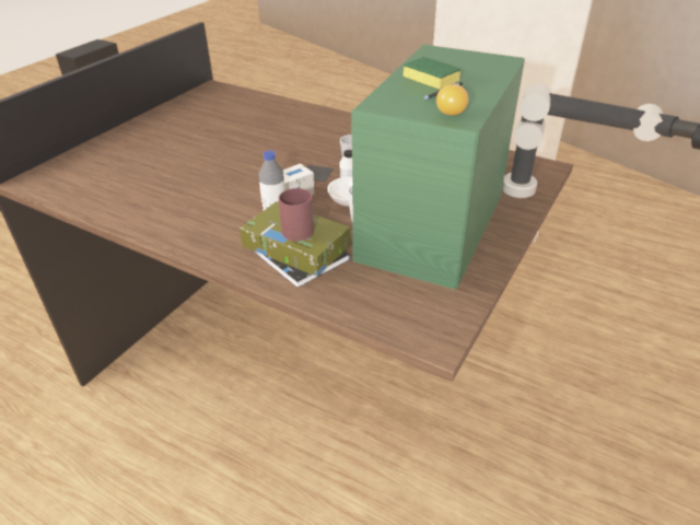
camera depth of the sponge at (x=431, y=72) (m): 1.3
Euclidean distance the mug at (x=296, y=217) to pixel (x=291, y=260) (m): 0.1
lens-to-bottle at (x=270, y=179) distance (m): 1.5
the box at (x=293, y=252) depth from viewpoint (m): 1.4
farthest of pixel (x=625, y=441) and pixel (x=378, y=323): pixel (x=625, y=441)
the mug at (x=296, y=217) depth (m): 1.4
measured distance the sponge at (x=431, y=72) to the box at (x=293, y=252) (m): 0.5
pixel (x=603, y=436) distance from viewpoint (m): 2.1
